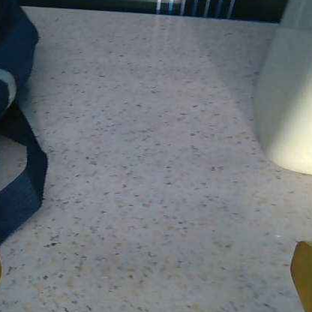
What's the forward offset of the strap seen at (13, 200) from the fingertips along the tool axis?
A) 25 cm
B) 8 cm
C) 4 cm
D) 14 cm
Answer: B)
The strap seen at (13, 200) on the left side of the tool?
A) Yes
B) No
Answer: A)
